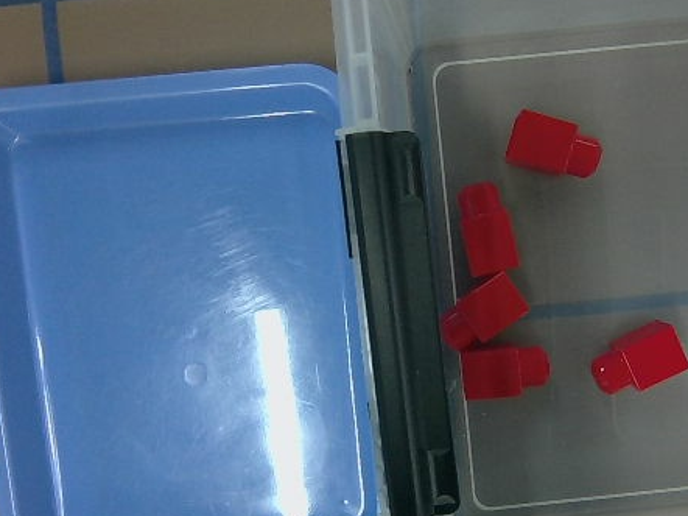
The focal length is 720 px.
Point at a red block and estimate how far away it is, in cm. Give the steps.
Position in the image: (643, 356)
Edges: (597, 381), (679, 340)
Apparent size = √((679 - 597)² + (381 - 340)²) = 92 px
Real size ≈ 5.9 cm
Distance = focal length × real size / apparent size = 720 × 5.9 / 92 = 46.2 cm
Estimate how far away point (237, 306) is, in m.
0.495
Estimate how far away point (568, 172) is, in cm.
45.9
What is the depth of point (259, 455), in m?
0.504
